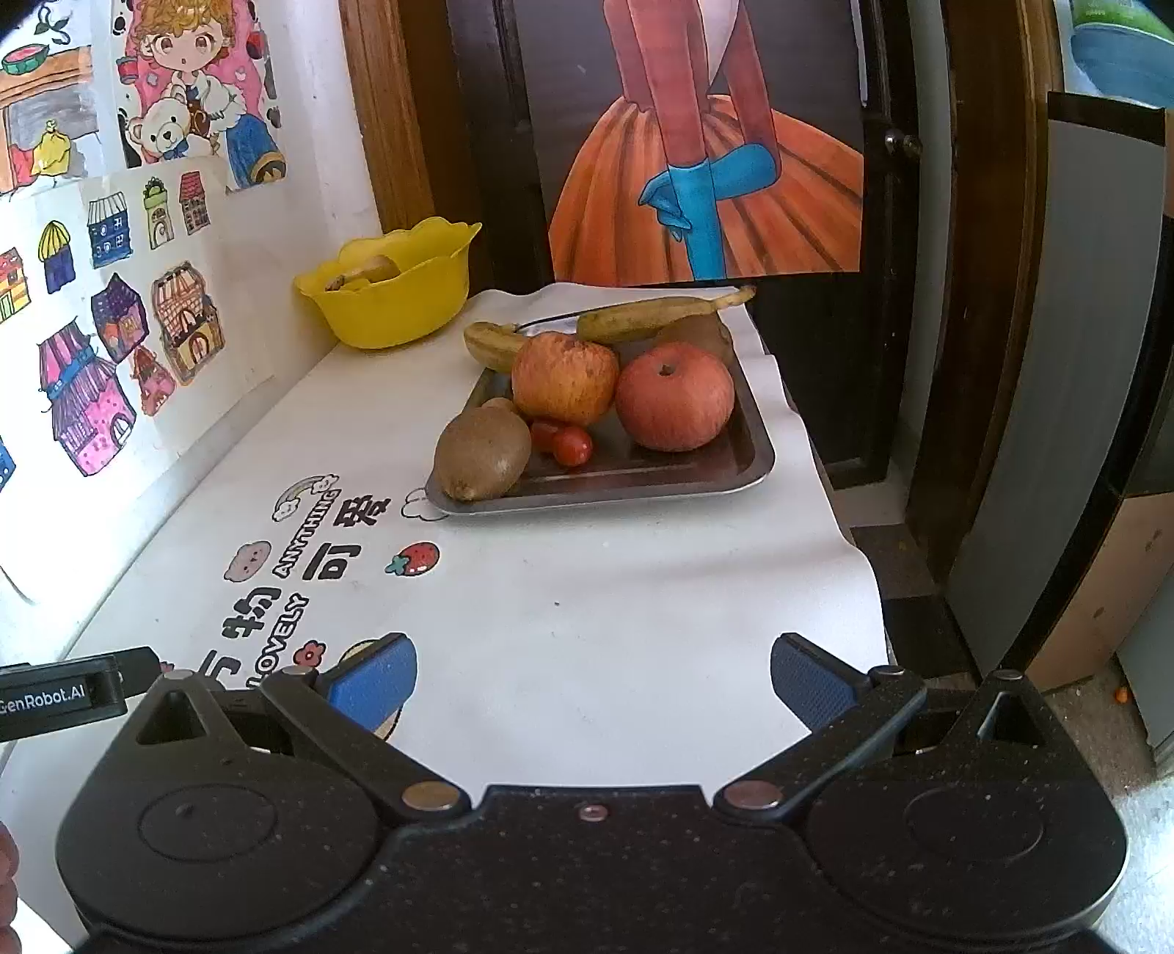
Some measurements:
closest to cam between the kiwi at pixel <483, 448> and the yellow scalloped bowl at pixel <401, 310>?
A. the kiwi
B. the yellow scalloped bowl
A
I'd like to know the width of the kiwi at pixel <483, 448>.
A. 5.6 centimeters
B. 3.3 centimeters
A
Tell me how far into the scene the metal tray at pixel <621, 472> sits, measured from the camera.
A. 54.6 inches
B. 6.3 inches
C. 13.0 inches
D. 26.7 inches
C
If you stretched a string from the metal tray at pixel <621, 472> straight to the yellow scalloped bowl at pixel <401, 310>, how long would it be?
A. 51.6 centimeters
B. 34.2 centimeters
B
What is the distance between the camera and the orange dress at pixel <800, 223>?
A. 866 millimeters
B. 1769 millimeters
A
